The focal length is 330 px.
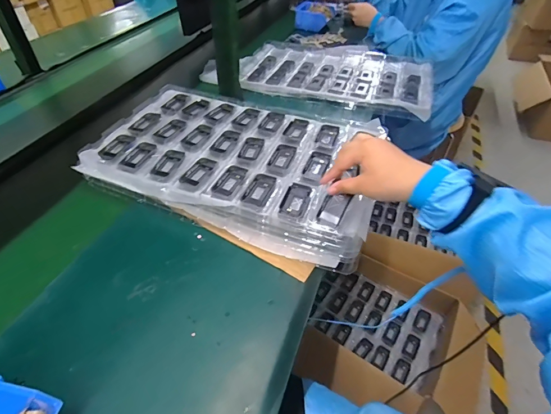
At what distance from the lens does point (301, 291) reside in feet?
1.537

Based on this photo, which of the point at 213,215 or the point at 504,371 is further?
the point at 504,371

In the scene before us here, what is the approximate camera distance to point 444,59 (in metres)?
1.031

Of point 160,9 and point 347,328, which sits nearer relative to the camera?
point 347,328

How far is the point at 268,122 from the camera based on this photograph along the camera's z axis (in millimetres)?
665

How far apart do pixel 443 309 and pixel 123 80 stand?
59.91 inches

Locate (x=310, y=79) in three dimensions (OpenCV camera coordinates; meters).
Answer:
(0.092, -0.342, 0.891)

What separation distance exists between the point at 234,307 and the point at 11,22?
101.5cm

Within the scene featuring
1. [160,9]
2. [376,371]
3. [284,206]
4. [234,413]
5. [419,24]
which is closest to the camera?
[234,413]

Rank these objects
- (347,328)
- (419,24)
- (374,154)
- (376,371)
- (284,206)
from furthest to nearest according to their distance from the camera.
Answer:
(419,24) → (347,328) → (376,371) → (284,206) → (374,154)

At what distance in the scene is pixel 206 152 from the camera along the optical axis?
1.937 feet

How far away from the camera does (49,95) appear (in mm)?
1070

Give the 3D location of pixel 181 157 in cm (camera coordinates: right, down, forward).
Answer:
(-17.1, -8.9, 58.2)

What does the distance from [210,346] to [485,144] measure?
201.0cm

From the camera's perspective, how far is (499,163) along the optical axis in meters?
1.877

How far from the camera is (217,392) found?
37.6 cm

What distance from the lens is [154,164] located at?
0.565 m

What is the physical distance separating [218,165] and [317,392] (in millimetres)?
405

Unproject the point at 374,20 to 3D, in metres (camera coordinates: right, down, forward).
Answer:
(0.321, -0.614, 1.115)

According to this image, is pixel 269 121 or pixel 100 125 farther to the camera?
pixel 100 125

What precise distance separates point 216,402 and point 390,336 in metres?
0.771

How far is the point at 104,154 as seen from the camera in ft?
1.858

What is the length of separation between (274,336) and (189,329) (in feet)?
0.359
